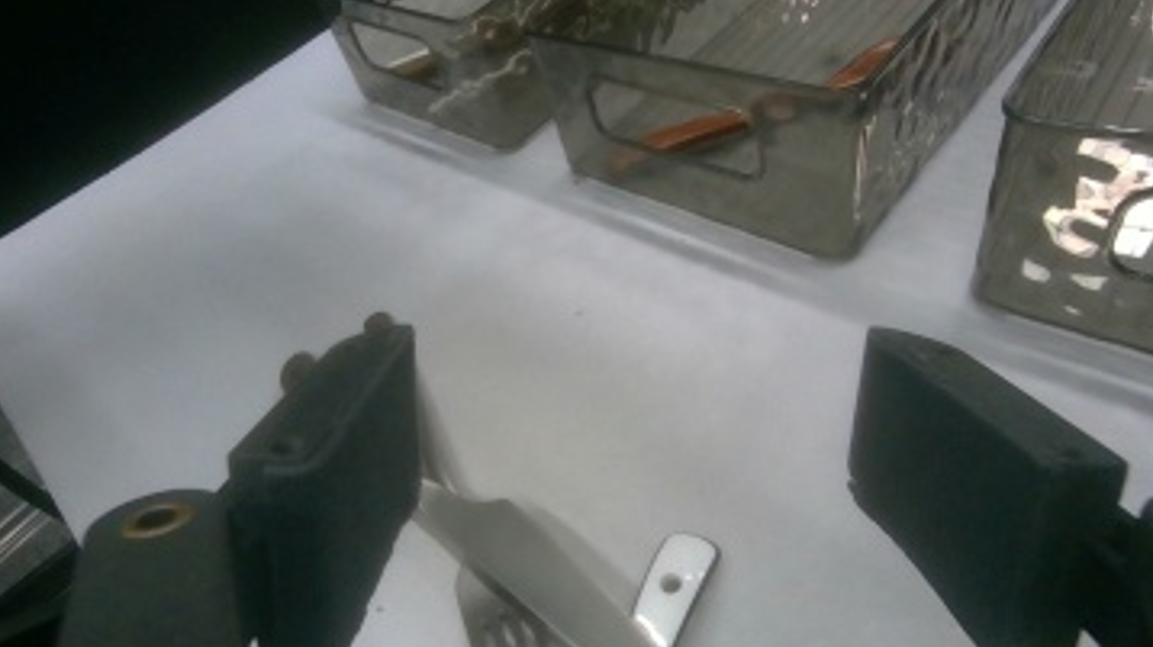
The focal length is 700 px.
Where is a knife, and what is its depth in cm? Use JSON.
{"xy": [491, 535], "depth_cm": 21.9}
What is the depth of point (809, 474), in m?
0.22
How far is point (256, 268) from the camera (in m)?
0.37
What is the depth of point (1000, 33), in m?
0.30
